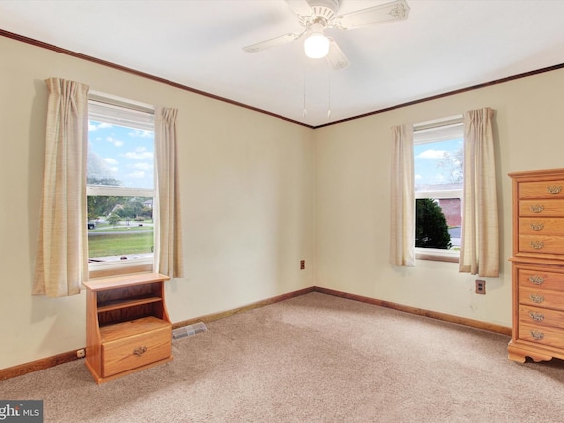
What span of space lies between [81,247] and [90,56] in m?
1.47

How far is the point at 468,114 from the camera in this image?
292cm

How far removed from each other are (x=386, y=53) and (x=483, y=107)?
4.03 feet

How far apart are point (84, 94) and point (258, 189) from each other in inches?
74.1

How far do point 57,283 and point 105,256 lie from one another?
49 centimetres

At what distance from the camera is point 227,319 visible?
3.32 m

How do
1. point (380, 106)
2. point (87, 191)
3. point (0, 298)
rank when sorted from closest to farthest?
point (0, 298) → point (87, 191) → point (380, 106)

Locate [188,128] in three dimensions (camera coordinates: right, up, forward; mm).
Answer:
(-901, 809, 3115)

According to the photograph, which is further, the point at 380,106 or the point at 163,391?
the point at 380,106

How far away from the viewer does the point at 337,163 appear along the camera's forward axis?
163 inches

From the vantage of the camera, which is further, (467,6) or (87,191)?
(87,191)

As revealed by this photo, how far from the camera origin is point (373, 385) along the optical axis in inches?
80.2

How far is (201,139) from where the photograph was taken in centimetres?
321

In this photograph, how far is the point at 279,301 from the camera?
3.91 meters

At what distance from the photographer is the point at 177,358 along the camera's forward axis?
2461mm

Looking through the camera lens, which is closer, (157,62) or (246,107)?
(157,62)

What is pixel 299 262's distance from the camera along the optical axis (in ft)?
13.9

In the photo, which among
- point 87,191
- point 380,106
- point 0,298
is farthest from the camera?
point 380,106

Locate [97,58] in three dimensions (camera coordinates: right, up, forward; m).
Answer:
(-1.44, 1.20, 2.54)

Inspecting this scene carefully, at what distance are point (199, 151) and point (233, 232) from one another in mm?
927

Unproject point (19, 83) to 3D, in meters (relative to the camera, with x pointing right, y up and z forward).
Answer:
(-1.80, 0.88, 2.24)

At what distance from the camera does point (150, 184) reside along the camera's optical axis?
9.67ft

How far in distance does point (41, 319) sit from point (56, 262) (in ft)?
1.46
